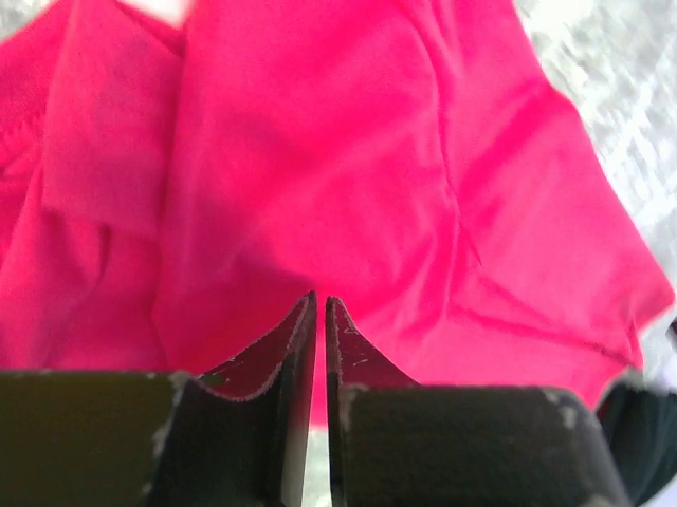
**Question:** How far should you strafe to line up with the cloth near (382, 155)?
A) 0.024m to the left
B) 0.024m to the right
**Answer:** B

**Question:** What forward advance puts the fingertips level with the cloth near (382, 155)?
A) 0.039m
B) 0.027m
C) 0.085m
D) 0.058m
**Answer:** D

